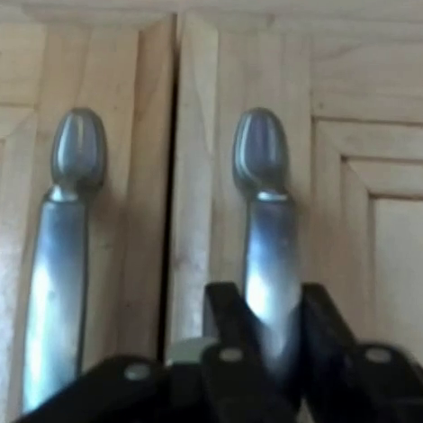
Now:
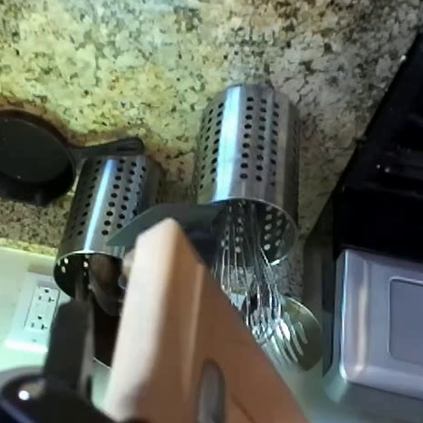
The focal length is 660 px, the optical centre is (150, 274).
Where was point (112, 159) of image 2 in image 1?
out of view
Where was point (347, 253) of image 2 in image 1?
out of view
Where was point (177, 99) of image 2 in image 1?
out of view
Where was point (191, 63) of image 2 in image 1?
out of view
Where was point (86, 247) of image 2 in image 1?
out of view
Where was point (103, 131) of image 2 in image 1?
out of view
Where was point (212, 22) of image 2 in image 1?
out of view
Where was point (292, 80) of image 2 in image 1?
out of view
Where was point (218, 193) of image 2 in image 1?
out of view
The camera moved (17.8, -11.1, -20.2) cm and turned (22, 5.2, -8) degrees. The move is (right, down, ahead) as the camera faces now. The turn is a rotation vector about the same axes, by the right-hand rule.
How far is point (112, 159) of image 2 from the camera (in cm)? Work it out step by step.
In image 1: out of view, so can't triangulate
Depth ~ 87.2 cm
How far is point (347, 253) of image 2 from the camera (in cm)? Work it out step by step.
In image 1: out of view, so can't triangulate
Depth ~ 80.2 cm
